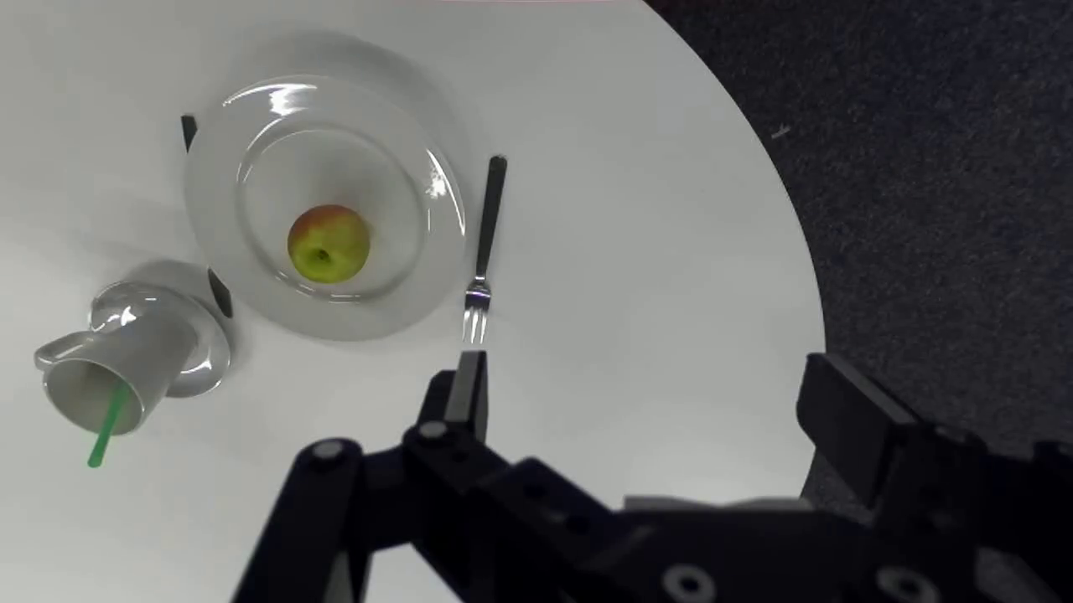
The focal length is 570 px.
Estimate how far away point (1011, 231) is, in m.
1.242
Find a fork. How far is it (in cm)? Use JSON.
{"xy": [479, 291], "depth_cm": 57.4}
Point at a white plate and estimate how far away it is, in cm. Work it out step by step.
Pixel: (307, 145)
Edge pixels: (262, 81), (388, 333)
Size in pixels = √((388 − 262)² + (333 − 81)²) = 282 px
Actual size ≈ 25.4 cm
Distance from the camera = focal length × actual size / size in pixels = 570 × 25.4 / 282 = 51.3 cm
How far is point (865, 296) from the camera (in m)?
1.320
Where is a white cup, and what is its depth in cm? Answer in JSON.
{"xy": [136, 354], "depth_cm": 52.4}
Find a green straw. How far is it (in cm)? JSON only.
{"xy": [121, 388], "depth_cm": 49.4}
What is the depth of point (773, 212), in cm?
53.2
